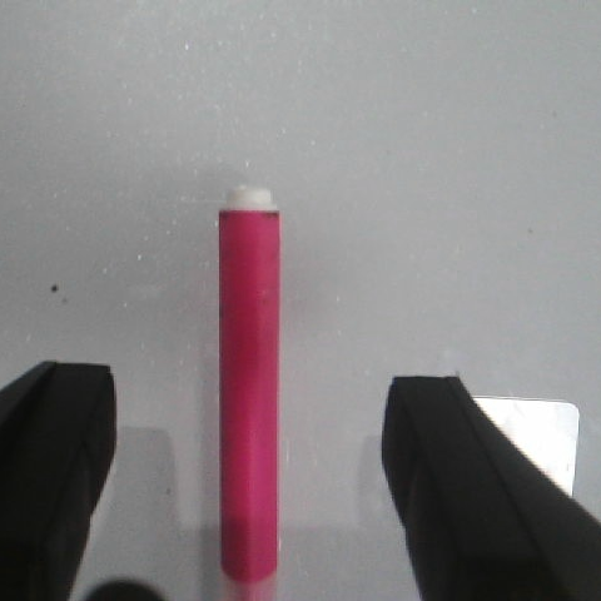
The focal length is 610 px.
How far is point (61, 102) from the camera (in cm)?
16.7
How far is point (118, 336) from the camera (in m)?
0.171
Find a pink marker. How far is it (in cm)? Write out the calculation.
Location: (249, 215)
Edges: (220, 393), (277, 393)
Size in pixels = 277 - 220 = 57 px
True size ≈ 1.5 cm
Depth = focal length · true size / size in pixels = 610 · 1.5 / 57 = 16.1 cm
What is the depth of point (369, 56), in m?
0.167
